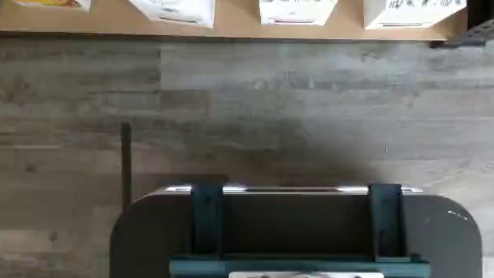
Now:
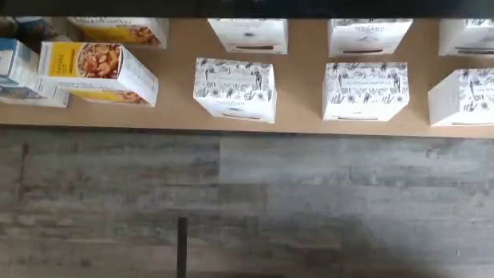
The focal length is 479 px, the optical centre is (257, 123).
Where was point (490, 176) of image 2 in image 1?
[420, 79]
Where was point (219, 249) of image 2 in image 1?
[163, 153]
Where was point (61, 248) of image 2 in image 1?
[5, 154]
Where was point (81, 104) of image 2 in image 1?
[12, 7]
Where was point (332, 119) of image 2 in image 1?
[269, 22]
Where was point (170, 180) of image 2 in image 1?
[111, 87]
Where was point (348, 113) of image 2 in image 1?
[283, 13]
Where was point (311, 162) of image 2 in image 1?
[252, 68]
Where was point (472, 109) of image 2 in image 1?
[397, 5]
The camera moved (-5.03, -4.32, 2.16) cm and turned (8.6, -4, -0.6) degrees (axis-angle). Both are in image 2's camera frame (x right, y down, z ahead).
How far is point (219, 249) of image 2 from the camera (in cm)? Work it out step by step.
Match in image 1: (163, 153)
Lens distortion: small
With the camera's turn undone = (163, 153) rotated by (-8.6, 4, 0.6) degrees = (195, 225)
Disparity in x = 195 − 219 = -24 px
Pixels from centre = 195 − 257 = -62 px
Depth = (focal length × move right − pixels from centre × move ahead) / disparity = (479 × (-5.03) − (-62) × 2.16) / (-24) = (-2409.37 − (-133.92)) / (-24) = -2275.45 / (-24) = 94.8 cm
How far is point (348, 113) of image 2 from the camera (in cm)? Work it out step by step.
Match in image 1: (283, 13)
Lens distortion: small
With the camera's turn undone = (283, 13) rotated by (-8.6, 4, 0.6) degrees = (317, 87)
Disparity in x = 317 − 348 = -31 px
Pixels from centre = 317 − 257 = 60 px
Depth = (focal length × move right − pixels from centre × move ahead) / disparity = (479 × (-5.03) − 60 × 2.16) / (-31) = (-2409.37 − 129.6) / (-31) = -2538.97 / (-31) = 81.9 cm
